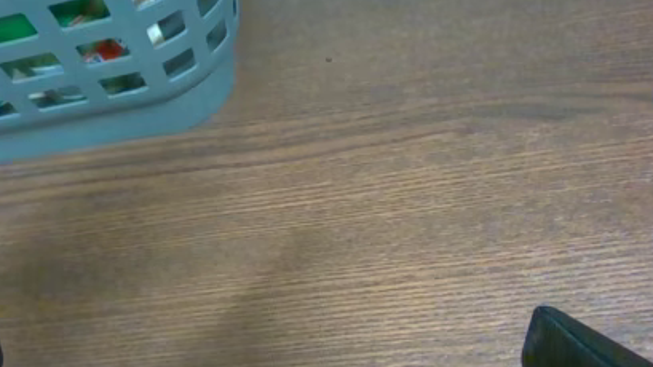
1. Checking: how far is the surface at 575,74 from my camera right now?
28.2 cm
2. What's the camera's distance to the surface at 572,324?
9.0 cm
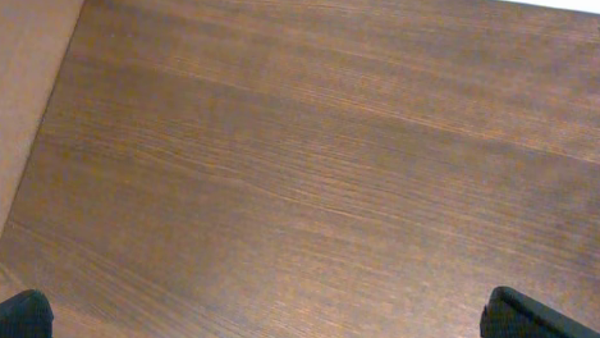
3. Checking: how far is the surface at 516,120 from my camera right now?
41.6 cm
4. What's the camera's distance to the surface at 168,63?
46.7 cm
